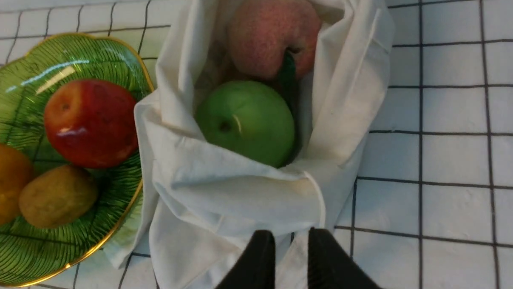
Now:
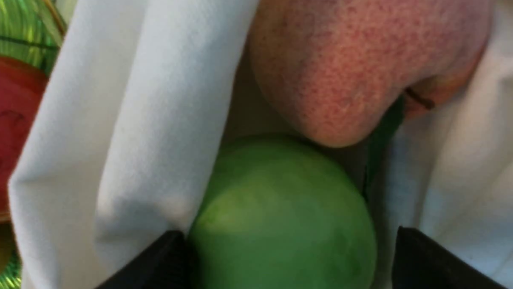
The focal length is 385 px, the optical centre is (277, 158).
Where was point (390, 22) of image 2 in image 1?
[273, 14]
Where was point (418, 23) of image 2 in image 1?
[283, 15]
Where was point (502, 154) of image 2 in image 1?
[331, 66]
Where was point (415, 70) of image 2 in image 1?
[286, 31]
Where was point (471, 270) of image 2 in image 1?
on the gripper
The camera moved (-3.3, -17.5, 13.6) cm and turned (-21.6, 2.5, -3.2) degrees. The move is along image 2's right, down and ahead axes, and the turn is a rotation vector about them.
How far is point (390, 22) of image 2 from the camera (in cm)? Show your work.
Same point in image 1: (273, 14)
Lens distortion: small
With the camera's turn undone = (273, 14) rotated by (21.6, -2.5, 3.2) degrees = (268, -191)
Disparity in y = -191 - 22 = -213 px
Pixels from centre = -191 - 158 = -349 px
Depth = (focal length * move down - pixels from centre * move ahead) / disparity = (385 * (-17.5) - (-349) * 13.6) / (-213) = (-6737.5 - (-4746.4)) / (-213) = -1991.1 / (-213) = 9.3 cm
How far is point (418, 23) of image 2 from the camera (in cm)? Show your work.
Same point in image 1: (283, 15)
Lens distortion: small
With the camera's turn undone = (283, 15) rotated by (21.6, -2.5, 3.2) degrees = (280, -188)
Disparity in y = -188 - 23 = -211 px
Pixels from centre = -188 - 158 = -346 px
Depth = (focal length * move down - pixels from centre * move ahead) / disparity = (385 * (-17.5) - (-346) * 13.6) / (-211) = (-6737.5 - (-4705.6)) / (-211) = -2031.9 / (-211) = 9.6 cm
